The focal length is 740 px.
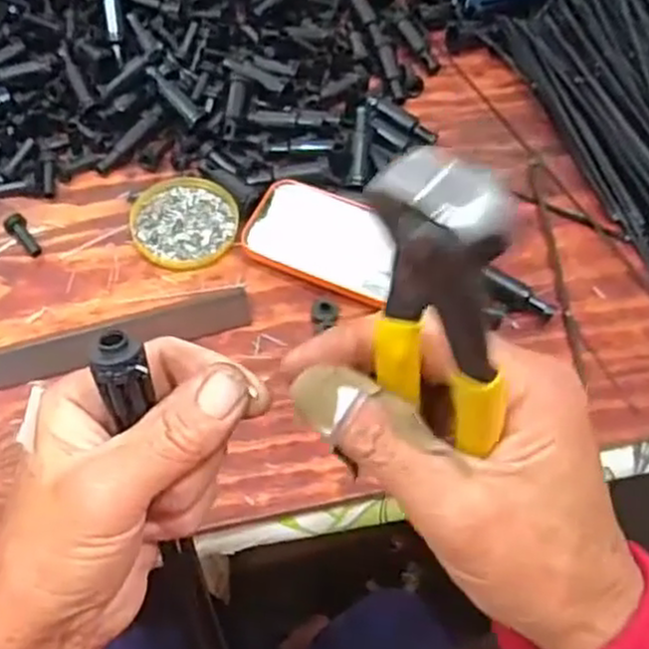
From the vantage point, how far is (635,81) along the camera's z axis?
2.204ft

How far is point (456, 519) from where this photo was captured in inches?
8.90

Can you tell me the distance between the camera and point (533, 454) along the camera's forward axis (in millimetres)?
229

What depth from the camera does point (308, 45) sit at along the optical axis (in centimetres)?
67.3

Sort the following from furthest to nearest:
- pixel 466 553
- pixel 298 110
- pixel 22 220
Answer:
pixel 298 110 > pixel 22 220 > pixel 466 553

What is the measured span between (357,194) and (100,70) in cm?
24.7

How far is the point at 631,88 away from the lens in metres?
0.671

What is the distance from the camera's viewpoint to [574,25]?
2.316 ft

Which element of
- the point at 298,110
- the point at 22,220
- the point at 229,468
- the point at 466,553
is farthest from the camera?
the point at 298,110

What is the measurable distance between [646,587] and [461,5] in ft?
2.009

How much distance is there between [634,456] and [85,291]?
411 mm

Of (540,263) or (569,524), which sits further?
(540,263)

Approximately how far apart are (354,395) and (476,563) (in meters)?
0.061

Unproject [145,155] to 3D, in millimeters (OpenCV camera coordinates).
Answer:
(-154, -143, 621)

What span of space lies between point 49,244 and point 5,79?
172mm

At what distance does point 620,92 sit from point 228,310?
1.253 ft

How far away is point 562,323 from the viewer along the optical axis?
22.51 inches

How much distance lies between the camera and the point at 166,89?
2.058ft

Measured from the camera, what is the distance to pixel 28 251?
0.559 meters

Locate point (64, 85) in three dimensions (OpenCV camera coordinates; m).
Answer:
(-0.229, -0.208, 0.629)

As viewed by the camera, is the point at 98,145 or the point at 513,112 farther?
the point at 513,112

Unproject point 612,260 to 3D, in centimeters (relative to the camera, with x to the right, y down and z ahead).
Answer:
(21.1, -4.6, 61.0)

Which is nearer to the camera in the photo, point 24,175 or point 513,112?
point 24,175
